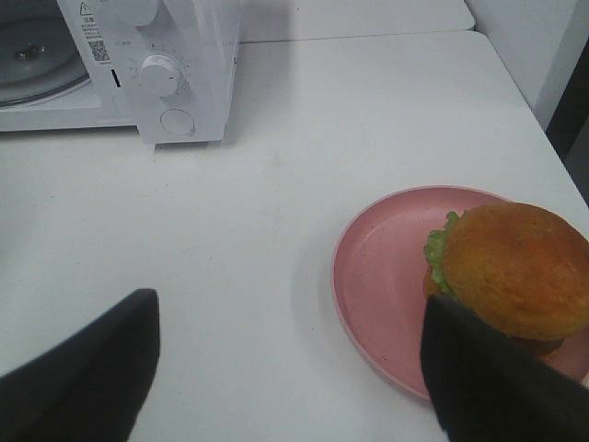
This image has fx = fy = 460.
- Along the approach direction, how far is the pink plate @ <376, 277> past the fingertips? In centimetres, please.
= 24.8
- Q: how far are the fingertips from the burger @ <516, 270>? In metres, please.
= 0.224
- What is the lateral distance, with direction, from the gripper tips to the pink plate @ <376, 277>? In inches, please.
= right: 3.0
